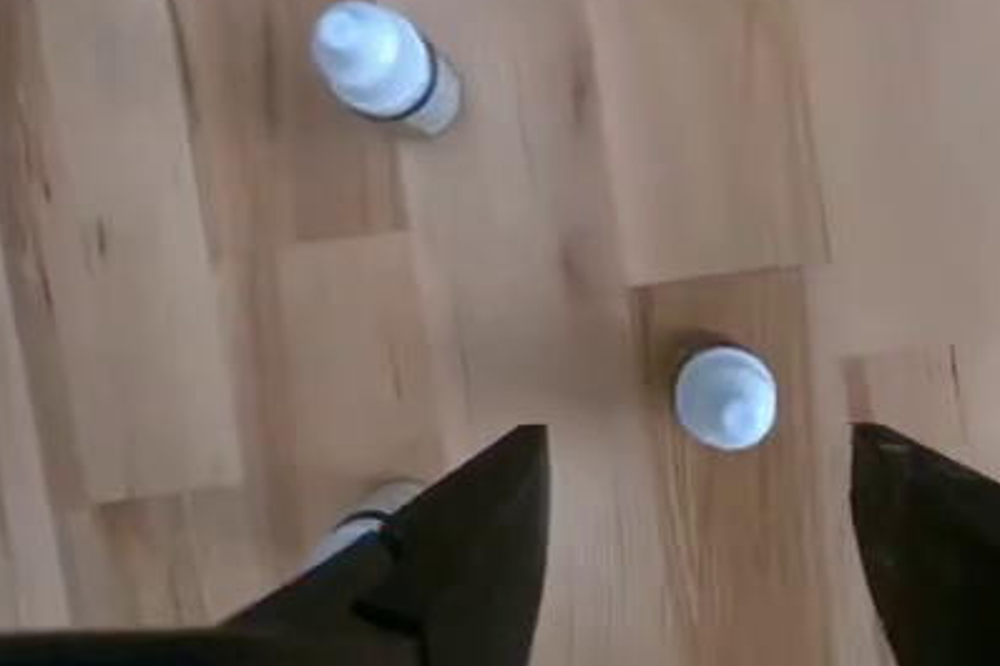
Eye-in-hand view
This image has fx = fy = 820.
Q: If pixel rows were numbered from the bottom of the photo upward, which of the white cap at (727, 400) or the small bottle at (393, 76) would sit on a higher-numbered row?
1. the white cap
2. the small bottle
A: 2.
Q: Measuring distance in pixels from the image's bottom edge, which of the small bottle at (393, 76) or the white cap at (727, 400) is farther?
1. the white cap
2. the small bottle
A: 2.
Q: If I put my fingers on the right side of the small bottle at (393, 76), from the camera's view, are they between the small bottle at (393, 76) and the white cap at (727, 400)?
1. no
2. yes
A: 2.
